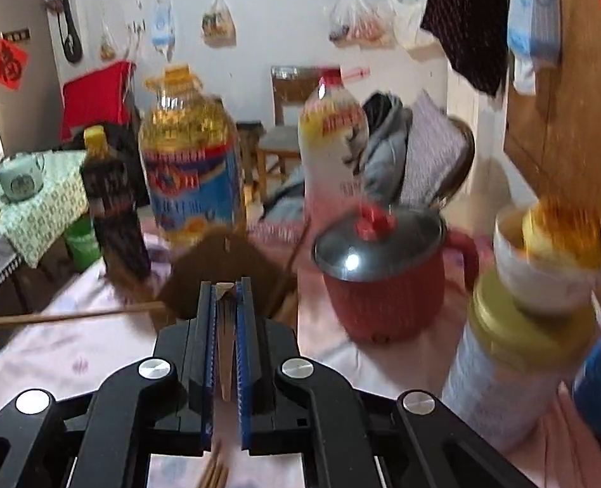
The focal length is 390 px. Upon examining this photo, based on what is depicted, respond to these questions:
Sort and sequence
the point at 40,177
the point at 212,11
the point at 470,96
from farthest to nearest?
the point at 212,11
the point at 470,96
the point at 40,177

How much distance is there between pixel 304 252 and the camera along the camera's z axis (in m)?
0.662

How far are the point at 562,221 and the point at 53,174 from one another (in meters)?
2.082

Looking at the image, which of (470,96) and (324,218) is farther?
(470,96)

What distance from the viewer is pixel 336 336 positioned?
1.725ft

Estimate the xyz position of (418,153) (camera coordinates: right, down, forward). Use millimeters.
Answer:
(351, -254, 1087)

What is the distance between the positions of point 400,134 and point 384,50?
136.9 cm

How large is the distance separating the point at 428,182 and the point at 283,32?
1796mm

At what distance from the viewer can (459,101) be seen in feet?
6.767

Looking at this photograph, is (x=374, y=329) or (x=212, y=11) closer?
(x=374, y=329)

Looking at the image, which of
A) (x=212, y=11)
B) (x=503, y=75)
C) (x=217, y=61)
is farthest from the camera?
(x=217, y=61)

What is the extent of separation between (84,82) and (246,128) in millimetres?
1391

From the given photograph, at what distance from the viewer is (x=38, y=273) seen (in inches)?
72.00

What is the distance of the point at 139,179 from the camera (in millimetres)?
2460

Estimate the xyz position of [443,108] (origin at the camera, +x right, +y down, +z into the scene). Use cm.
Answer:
(97.3, -84.6, 234.7)

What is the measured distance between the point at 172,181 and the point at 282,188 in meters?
0.774

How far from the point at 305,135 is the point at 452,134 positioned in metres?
0.616

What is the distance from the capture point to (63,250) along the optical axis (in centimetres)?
199.3

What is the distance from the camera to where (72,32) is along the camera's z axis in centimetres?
239.1

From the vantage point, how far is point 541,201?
11.17 inches

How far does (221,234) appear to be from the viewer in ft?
1.281

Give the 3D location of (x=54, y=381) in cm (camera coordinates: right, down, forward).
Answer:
(-32.0, 20.1, 43.1)

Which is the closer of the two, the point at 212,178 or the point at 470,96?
the point at 212,178
